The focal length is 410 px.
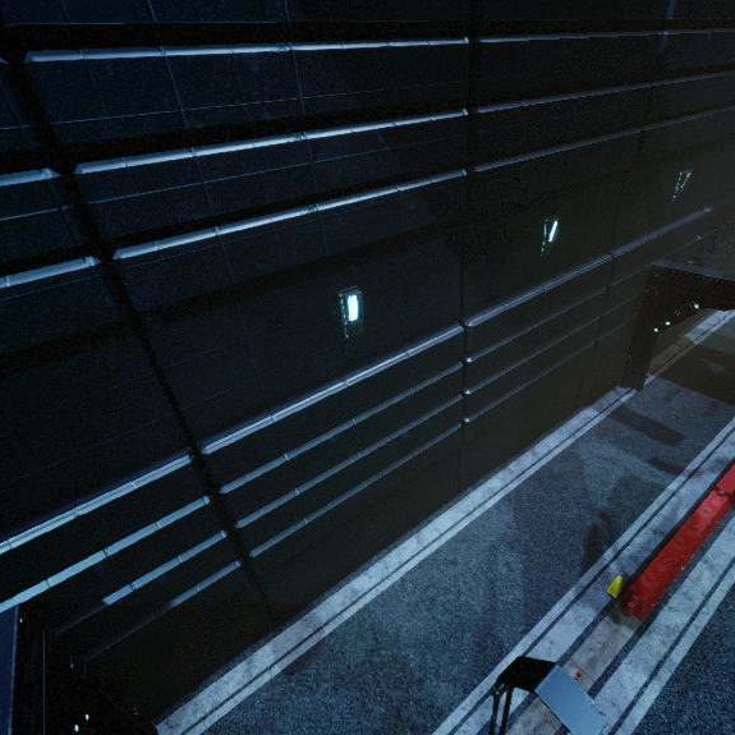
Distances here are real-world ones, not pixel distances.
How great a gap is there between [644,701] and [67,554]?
10.6 m

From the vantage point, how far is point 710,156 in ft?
42.7

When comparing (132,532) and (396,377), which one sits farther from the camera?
(396,377)

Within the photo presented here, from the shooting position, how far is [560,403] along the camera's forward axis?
1395 cm

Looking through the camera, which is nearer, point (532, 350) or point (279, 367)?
point (279, 367)

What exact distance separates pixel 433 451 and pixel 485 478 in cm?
356

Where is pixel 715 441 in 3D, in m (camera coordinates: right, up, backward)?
(11.31, -2.41, -13.00)

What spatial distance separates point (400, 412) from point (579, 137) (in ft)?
23.4

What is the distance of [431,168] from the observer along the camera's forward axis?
6.85m

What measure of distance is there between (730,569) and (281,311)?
12097 millimetres

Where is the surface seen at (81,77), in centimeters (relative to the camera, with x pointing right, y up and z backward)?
(-281, 285, -409)

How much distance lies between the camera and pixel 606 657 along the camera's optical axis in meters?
8.51

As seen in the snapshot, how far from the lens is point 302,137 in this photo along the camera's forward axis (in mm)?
5503

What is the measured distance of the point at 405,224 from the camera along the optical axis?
7.00 metres

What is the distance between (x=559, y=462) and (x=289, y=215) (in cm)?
1152

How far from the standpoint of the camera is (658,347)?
57.2ft

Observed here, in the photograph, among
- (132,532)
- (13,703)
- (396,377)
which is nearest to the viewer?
(13,703)

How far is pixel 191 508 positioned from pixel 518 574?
804 centimetres

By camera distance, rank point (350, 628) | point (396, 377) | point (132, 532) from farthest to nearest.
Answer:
point (350, 628), point (396, 377), point (132, 532)

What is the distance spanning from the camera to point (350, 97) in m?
5.63

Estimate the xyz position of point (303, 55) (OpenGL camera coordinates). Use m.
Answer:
(-0.78, 3.88, -5.10)

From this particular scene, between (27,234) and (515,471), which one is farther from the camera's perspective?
(515,471)

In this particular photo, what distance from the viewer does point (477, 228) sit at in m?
8.31
